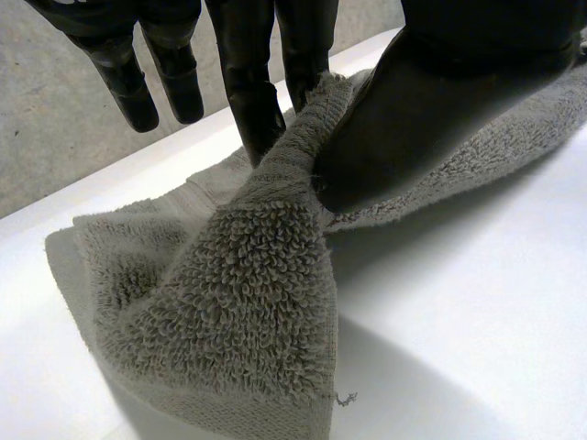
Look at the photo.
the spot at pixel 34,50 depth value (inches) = 21
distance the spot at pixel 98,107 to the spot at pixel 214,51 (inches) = 9
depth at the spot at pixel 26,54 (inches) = 20
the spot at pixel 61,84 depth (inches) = 22
